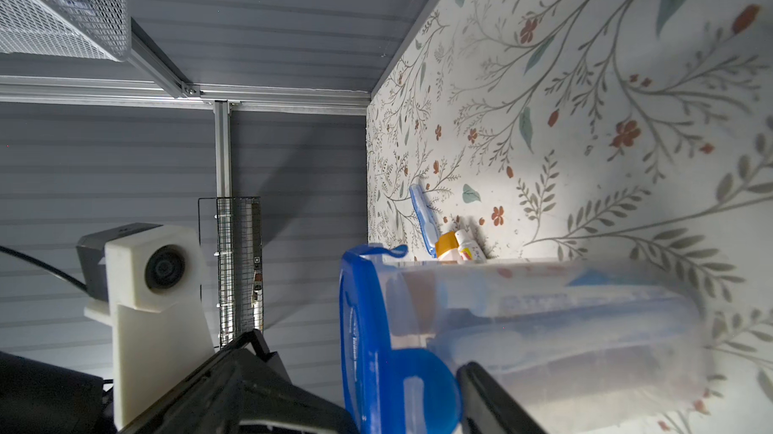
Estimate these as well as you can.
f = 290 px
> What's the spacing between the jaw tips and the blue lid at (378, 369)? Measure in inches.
About 0.6 in from the blue lid at (378, 369).
